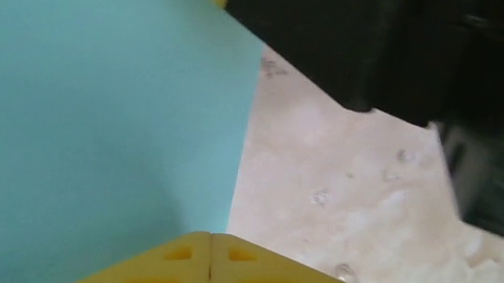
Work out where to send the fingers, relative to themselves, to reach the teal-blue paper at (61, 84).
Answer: 39 millimetres to the left, 27 millimetres up, 31 millimetres forward
